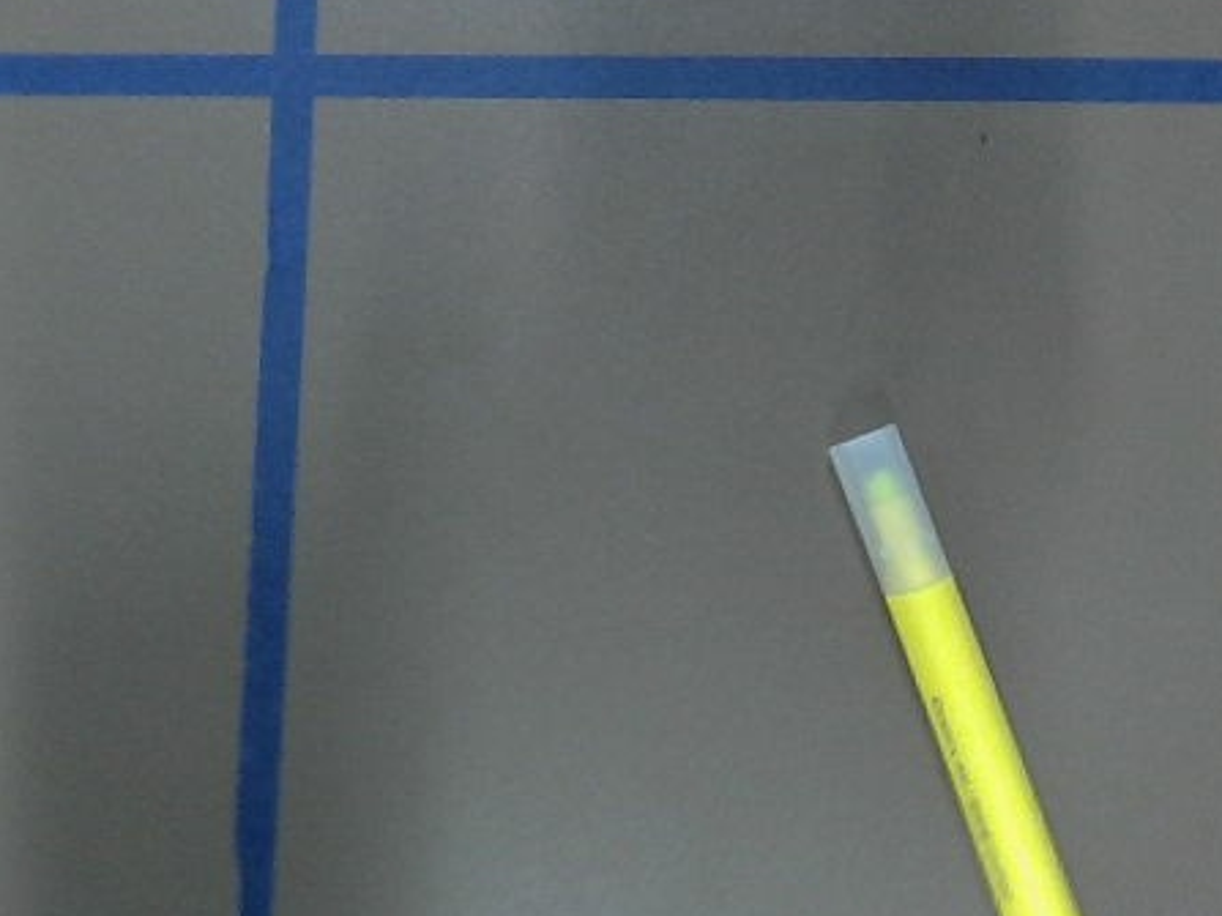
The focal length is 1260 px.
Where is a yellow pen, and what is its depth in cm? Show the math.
Location: (971, 739)
Edge pixels: (937, 741), (1006, 716)
Apparent size = sqrt((1006 - 937)^2 + (741 - 716)^2) = 73 px
Physical size ≈ 1.6 cm
Distance = focal length * physical size / apparent size = 1260 * 1.6 / 73 = 27.6 cm
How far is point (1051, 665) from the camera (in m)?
0.29
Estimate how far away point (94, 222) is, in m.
0.30
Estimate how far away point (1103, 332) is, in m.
0.29
